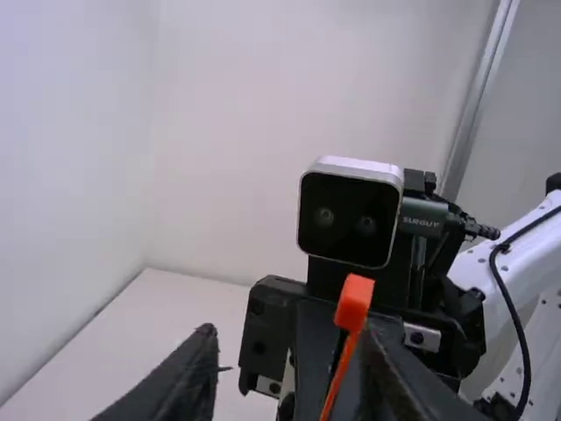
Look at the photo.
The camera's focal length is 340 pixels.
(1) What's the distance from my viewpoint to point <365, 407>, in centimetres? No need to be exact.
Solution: 9 cm
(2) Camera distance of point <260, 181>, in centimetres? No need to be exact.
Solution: 95 cm
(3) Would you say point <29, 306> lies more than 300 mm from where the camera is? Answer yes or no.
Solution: Yes
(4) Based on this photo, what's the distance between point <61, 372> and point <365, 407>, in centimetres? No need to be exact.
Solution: 70 cm
